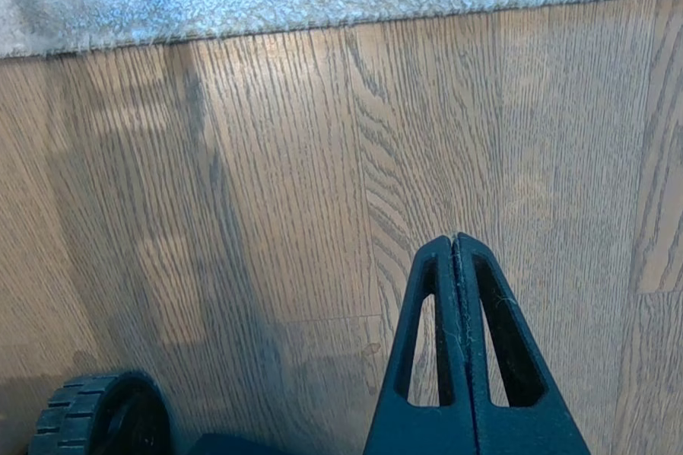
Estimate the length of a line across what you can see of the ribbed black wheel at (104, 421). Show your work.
Real size ~ 12.5 cm
Edge pixels: (36, 424), (168, 420)
Size in pixels = sqrt((168 - 36)**2 + (424 - 420)**2) = 132 px
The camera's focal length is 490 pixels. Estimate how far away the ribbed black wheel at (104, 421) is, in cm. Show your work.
Depth = focal length * real size / size in pixels = 490 * 12.5 / 132 = 46.4 cm
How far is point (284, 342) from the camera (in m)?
0.516
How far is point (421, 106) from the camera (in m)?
0.419
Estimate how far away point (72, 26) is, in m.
0.384
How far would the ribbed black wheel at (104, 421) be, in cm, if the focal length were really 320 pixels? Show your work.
Depth = focal length * real size / size in pixels = 320 * 12.5 / 132 = 30.3 cm
